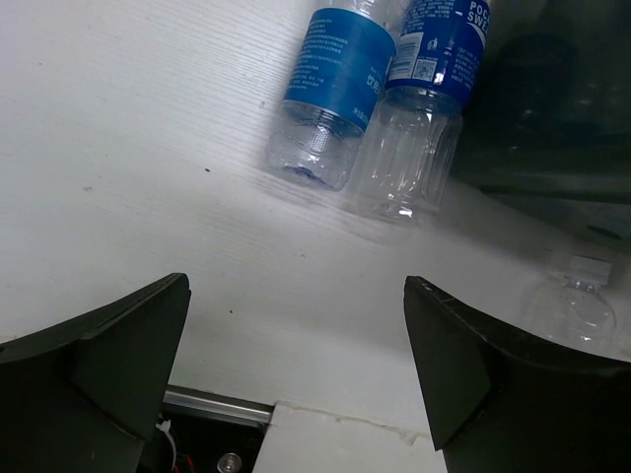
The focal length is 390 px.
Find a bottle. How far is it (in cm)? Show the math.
Position in the image: (349, 48)
Edge pixels: (293, 72), (376, 102)
Size in pixels = sqrt((376 - 293)^2 + (102 - 72)^2) = 88 px
Real size: about 6.0 cm
Depth = focal length * real size / size in pixels = 390 * 6.0 / 88 = 26.6 cm
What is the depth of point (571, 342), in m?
0.339
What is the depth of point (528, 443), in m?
0.069
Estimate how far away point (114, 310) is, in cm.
10.1
